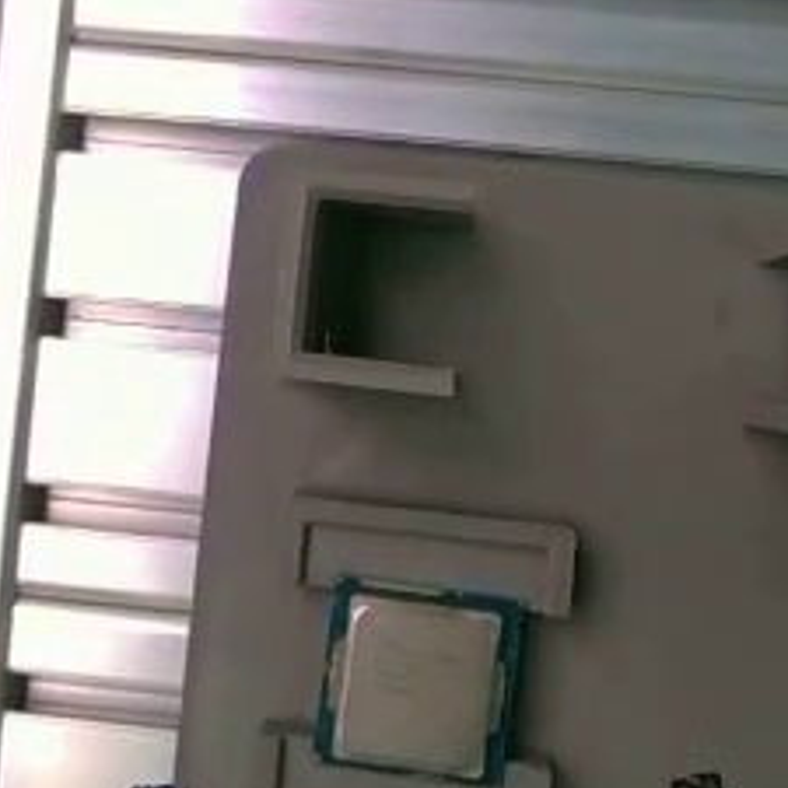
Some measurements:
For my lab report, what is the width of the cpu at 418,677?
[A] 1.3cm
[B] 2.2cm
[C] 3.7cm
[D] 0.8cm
C
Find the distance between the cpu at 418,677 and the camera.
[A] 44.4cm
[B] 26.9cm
B
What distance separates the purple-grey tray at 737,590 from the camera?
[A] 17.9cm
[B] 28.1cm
B
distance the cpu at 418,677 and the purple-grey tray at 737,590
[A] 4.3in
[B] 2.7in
B
